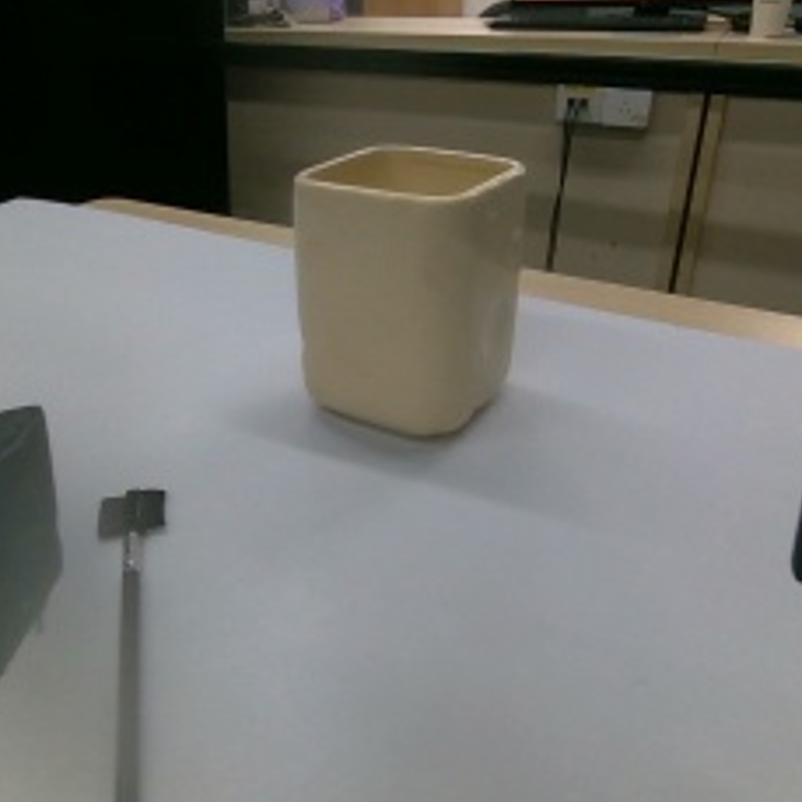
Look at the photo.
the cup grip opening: 0.096 metres
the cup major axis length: 0.135 metres
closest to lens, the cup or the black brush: the black brush
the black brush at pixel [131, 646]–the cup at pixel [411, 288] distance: 0.163 metres
